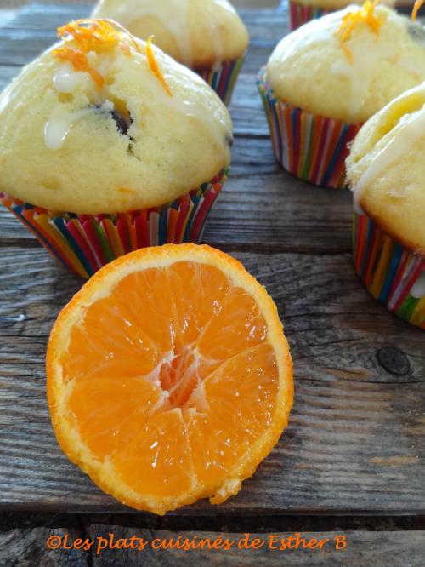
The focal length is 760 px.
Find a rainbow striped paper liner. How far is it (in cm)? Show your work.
Location: (307, 140)
Opposite edges: (257, 83), (344, 177)
Apparent span = √((344 - 257)² + (177 - 83)²) = 128 px
Real span ≈ 4.5 cm
Depth = focal length · real span / apparent span = 760 · 4.5 / 128 = 26.7 cm
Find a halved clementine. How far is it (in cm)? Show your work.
Location: (169, 377)
Opposite edges: (149, 510), (189, 244)
Apparent span = √((189 - 149)² + (510 - 244)²) = 269 px
Real span ≈ 6.5 cm
Depth = focal length · real span / apparent span = 760 · 6.5 / 269 = 18.4 cm
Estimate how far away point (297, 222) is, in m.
0.26
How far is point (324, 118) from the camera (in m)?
0.26
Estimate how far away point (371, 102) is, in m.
0.25
